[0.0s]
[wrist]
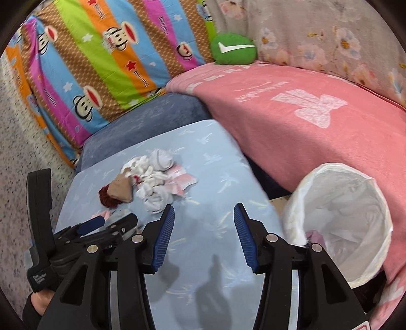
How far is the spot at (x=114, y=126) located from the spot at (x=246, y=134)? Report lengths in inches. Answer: 30.1 in.
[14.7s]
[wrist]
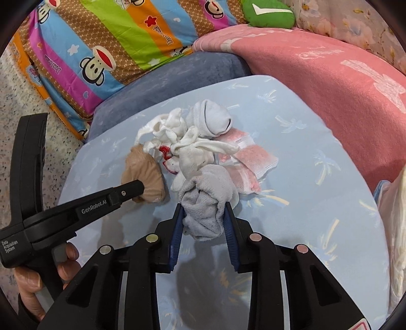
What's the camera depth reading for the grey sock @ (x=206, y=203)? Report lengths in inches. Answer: 4.7 in.
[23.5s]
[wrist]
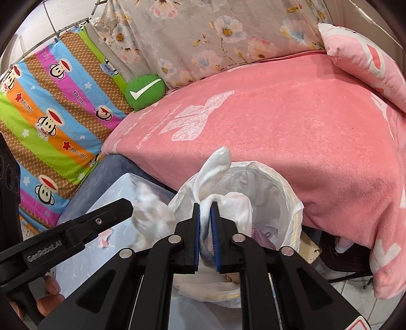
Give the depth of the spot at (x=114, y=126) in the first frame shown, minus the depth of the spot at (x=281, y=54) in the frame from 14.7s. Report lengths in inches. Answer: 19.9 in.
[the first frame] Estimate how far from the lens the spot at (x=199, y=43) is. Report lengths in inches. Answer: 34.7 in.
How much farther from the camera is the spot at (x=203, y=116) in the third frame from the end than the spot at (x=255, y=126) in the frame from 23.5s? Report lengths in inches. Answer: 18.6 in.
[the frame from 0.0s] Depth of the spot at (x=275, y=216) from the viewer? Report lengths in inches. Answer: 9.5 in.
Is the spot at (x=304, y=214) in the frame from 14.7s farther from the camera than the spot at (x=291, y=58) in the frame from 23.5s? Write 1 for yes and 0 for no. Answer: 0
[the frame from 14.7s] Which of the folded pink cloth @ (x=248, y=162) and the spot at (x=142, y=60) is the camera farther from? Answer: The spot at (x=142, y=60).
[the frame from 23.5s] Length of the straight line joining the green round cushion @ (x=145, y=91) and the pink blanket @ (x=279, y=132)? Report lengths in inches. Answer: 45.0 in.
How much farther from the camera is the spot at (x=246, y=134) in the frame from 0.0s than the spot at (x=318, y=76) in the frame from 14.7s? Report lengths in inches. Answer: 11.4 in.
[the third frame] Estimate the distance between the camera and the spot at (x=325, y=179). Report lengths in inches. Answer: 7.6 in.
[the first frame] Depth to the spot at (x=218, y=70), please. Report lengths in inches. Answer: 33.8 in.
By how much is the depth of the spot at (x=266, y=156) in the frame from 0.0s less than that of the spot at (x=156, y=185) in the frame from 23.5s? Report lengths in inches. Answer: 5.0 in.
